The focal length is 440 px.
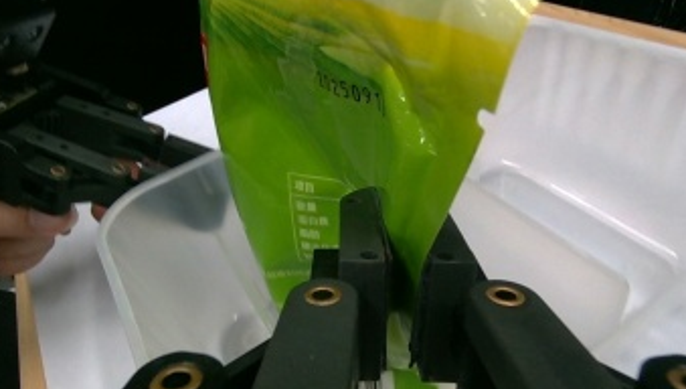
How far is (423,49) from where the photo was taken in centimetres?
7.1

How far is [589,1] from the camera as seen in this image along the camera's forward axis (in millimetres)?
1242

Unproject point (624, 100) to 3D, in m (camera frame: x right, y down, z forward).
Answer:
(0.134, -0.045, 0.207)

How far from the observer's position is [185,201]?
0.603 ft

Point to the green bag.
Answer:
[357, 110]

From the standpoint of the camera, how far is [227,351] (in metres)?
0.217

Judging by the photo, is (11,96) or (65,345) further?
(65,345)

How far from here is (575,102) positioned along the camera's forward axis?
0.748ft

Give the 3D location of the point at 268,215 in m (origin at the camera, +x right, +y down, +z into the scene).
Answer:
(-0.026, 0.007, 0.153)

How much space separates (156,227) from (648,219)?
0.773 feet

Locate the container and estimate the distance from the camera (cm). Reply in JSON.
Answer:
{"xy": [173, 262], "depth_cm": 19.0}

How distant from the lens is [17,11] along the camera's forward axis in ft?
0.604

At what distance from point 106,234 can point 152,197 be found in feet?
0.073

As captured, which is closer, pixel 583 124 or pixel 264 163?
pixel 264 163

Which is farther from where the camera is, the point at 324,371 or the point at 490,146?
the point at 490,146

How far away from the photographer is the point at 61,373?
0.225m

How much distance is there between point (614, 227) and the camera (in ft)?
0.753

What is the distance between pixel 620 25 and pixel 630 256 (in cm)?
31.5

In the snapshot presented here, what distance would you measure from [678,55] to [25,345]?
0.362 meters
